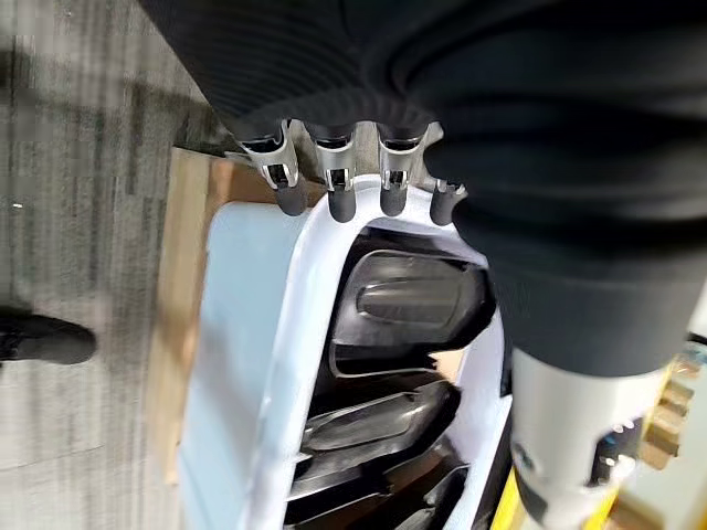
Pixel 50,313 has a depth from the camera of fifty-one centimetres.
Measured in 3D, the distance from pixel 32,320 to pixel 377,199 is fifty-seven centimetres.
Relative to the camera, pixel 377,199 sits at a depth of nineteen centimetres.
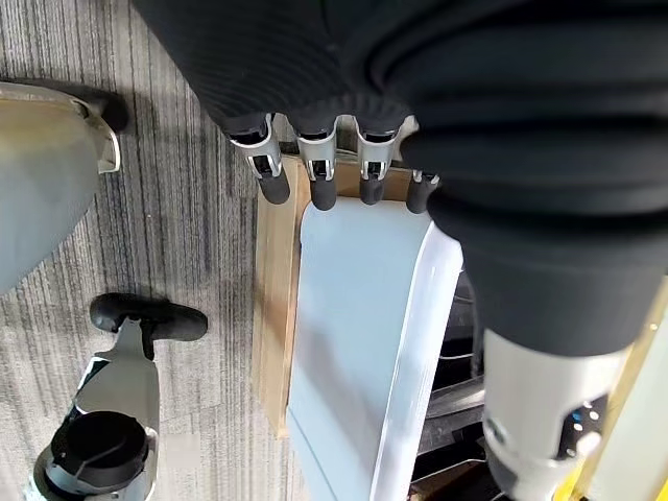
Pixel 150,137 has a depth from the camera of fifty-two centimetres.
Measured in 3D, the distance from pixel 170,154 to pixel 170,328 is thirty centimetres.
Relative to the camera, pixel 170,154 sits at a depth of fifty-four centimetres.
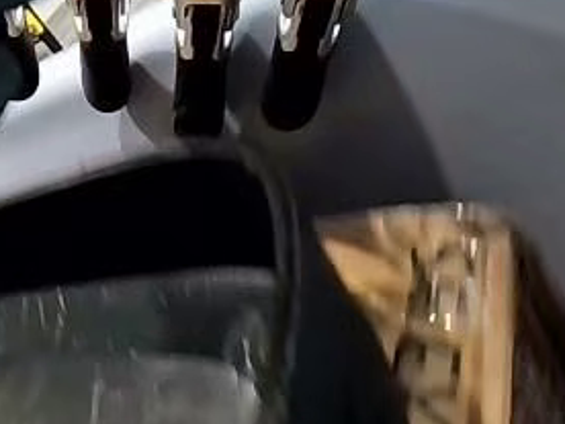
Pixel 332,68 has a depth from the camera of eighteen centimetres.
Measured in 3D, the distance from pixel 301,367 to pixel 332,68 is eleven centimetres.
Relative to the camera, pixel 563,349 sits at a depth of eighteen centimetres.
